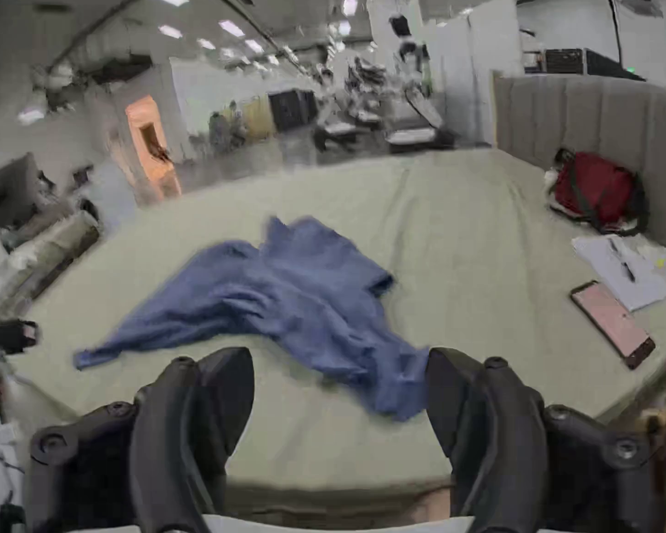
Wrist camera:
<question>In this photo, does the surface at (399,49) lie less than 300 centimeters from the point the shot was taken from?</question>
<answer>yes</answer>
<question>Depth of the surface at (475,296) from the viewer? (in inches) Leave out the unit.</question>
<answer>13.9</answer>
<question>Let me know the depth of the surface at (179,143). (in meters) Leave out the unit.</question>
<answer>5.825</answer>
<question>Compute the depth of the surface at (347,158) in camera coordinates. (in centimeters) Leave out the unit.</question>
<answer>313.3</answer>
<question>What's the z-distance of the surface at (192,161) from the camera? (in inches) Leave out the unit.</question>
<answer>243.0</answer>
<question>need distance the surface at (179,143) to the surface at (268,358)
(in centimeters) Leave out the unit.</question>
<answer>770.4</answer>
